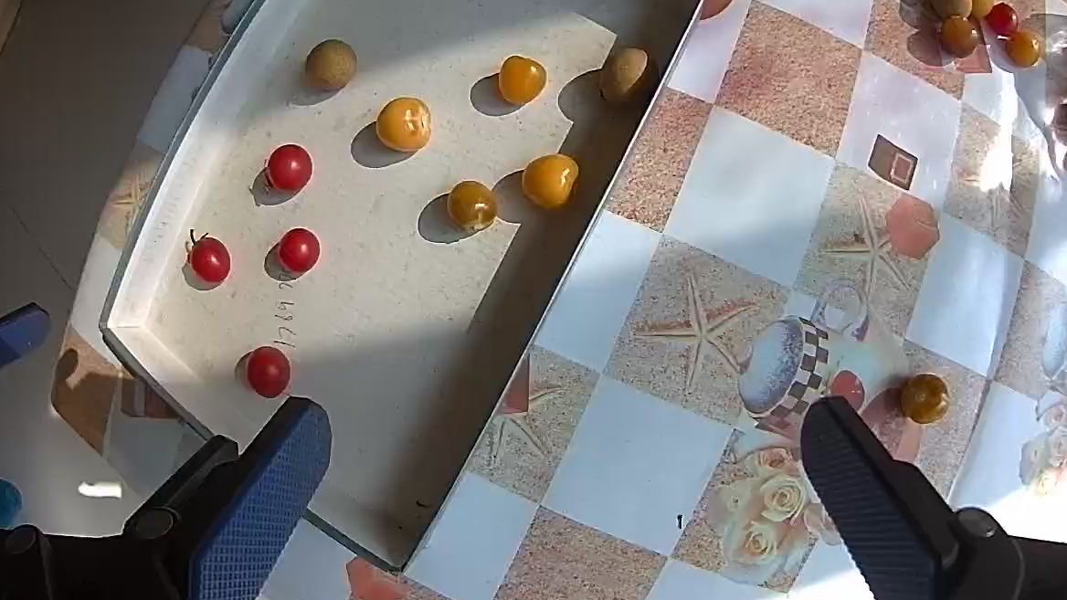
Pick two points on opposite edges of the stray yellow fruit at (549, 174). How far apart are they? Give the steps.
Actual size ≈ 2.3 cm
Opposite edges: (539, 205), (557, 153)
Apparent size = sqrt((557 - 539)^2 + (205 - 153)^2) = 55 px
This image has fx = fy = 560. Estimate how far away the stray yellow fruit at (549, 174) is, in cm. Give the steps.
Distance = focal length * actual size / apparent size = 560 * 2.3 / 55 = 23.4 cm
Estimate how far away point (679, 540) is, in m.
0.222
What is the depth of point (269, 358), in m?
0.231
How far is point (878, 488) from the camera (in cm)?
7.6
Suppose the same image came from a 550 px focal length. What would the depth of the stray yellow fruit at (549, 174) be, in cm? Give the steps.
Distance = focal length * actual size / apparent size = 550 * 2.3 / 55 = 23.0 cm
